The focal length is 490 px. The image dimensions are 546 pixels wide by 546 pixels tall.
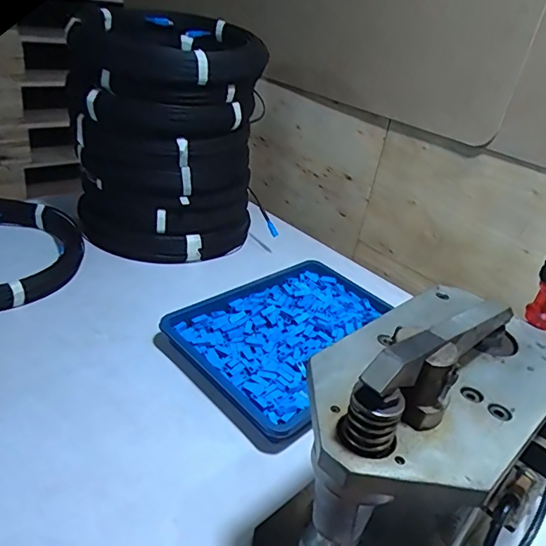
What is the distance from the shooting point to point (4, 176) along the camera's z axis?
134.0 centimetres

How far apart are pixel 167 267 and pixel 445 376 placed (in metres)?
0.592

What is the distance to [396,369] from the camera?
0.861 feet

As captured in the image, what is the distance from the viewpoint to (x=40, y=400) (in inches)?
21.25

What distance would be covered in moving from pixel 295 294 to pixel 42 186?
40.64 inches

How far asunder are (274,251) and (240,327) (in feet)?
0.817

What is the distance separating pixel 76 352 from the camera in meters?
0.608

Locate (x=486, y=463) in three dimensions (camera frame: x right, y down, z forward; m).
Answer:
(0.124, 0.111, 0.285)

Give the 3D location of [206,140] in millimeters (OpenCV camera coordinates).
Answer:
(-101, -201, 742)

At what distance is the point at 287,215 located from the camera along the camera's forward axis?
1.189 m

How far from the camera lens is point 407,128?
89.9 centimetres

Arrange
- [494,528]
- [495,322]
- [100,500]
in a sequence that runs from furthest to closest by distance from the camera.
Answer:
[100,500] → [494,528] → [495,322]

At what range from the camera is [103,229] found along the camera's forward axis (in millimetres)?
850

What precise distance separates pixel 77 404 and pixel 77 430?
0.036 metres

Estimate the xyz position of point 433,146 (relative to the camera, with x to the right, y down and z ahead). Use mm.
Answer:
(287, -225, 875)

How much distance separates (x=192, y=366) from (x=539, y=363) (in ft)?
1.290

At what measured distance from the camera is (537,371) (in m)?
0.369

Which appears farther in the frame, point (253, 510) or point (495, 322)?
point (253, 510)

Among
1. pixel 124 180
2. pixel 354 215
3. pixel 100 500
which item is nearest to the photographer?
pixel 100 500

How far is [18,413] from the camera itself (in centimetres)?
51.9

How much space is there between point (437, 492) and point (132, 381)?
40.8 cm

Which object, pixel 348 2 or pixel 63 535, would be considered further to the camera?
pixel 348 2

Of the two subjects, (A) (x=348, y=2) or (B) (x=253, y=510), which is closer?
(B) (x=253, y=510)
